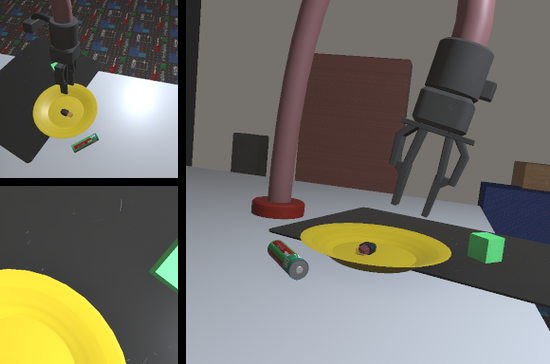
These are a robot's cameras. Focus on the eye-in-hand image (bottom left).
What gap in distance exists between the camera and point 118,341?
211 mm

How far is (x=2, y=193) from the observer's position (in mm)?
217

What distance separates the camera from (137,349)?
21.0 centimetres

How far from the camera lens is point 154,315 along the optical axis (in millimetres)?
209

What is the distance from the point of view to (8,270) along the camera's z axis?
19.7 cm

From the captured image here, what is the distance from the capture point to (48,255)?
0.703 feet

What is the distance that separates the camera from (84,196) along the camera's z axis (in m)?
0.211

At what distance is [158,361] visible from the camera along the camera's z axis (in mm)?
209

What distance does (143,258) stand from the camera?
0.209 metres
